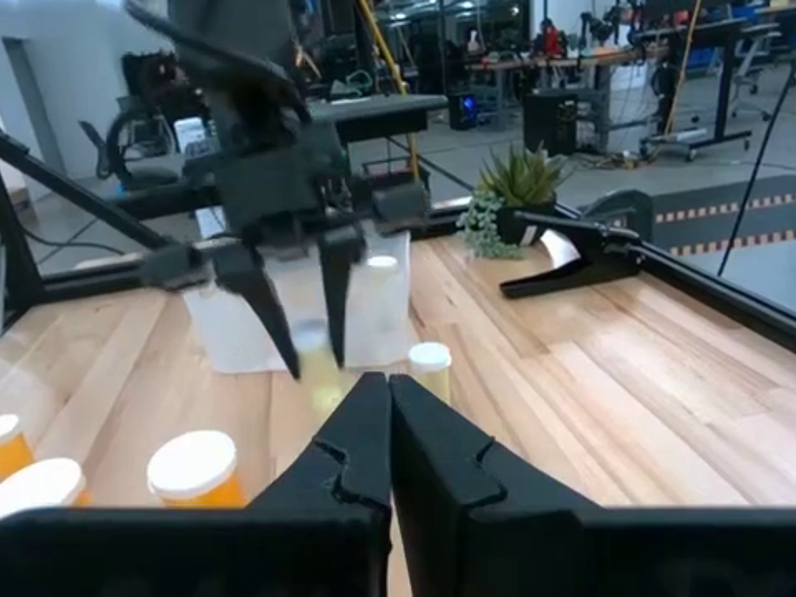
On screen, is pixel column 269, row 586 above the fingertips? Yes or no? no
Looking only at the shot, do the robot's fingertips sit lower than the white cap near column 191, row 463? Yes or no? no
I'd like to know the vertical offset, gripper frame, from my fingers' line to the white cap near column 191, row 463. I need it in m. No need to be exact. 0.12 meters down
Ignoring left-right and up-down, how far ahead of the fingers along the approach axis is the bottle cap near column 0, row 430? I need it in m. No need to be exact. approximately 0.18 meters
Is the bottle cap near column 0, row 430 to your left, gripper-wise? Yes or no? yes
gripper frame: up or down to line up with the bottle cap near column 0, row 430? down
